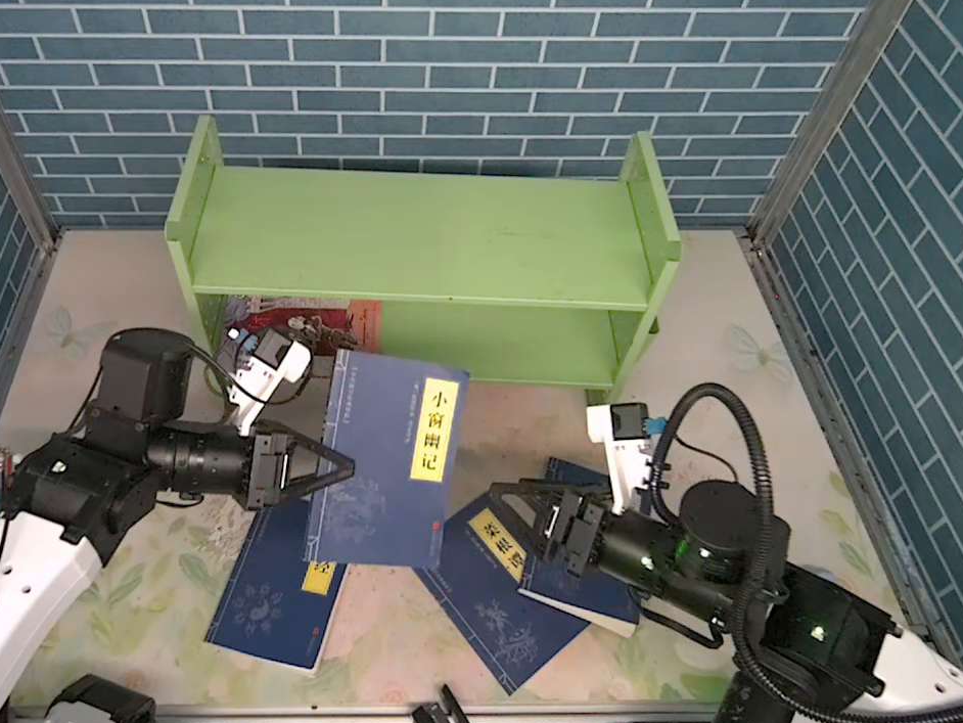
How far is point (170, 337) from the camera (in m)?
0.601
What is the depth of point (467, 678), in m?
0.814
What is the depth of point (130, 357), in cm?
55.3
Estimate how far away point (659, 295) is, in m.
0.776
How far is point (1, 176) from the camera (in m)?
1.162
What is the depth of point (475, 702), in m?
0.798
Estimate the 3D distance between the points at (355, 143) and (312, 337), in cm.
36.2
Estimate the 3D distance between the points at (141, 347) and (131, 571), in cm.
44.4
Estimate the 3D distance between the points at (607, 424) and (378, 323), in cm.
37.8
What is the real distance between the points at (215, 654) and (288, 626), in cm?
8.6
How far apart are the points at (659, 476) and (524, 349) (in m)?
0.346
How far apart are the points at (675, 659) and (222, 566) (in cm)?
52.1
